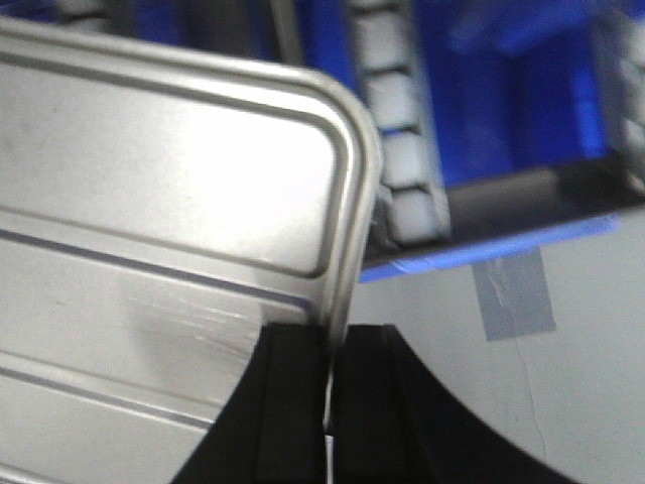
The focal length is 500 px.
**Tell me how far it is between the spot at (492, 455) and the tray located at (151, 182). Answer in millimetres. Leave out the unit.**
98

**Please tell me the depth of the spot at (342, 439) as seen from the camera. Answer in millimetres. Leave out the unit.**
80

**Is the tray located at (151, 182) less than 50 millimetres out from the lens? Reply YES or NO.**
NO

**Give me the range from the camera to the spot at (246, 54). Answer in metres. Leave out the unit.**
0.245

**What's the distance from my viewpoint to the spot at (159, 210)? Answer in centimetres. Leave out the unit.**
12.7

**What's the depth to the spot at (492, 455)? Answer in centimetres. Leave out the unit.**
6.7

